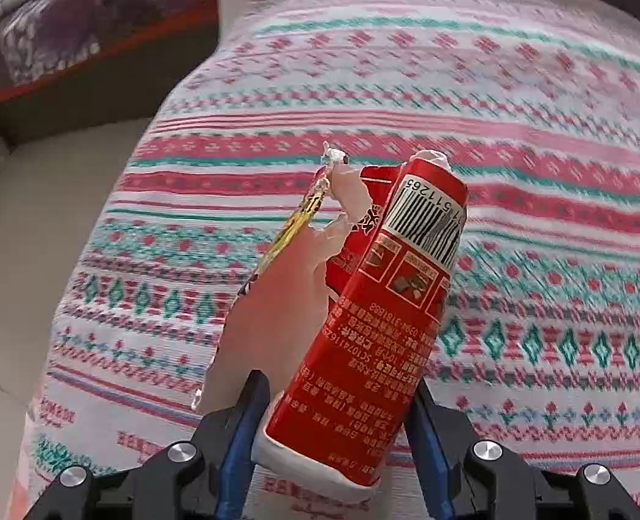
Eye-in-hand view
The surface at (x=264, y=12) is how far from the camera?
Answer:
Approximately 29.5 centimetres.
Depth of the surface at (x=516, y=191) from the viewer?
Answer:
It's 16.4 centimetres away.
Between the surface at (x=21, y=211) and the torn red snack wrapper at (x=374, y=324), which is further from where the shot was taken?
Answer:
The surface at (x=21, y=211) is farther.
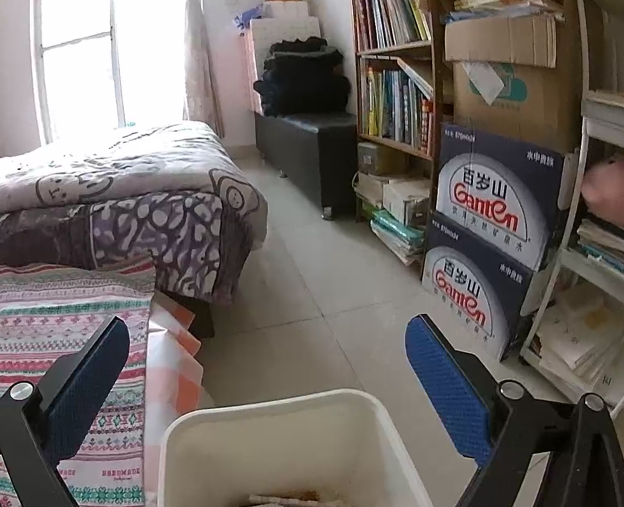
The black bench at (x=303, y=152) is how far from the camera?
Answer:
Approximately 145.5 centimetres.
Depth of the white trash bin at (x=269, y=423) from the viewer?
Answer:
It's 33.1 centimetres away.
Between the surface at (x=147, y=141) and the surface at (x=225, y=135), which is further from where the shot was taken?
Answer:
The surface at (x=225, y=135) is farther.
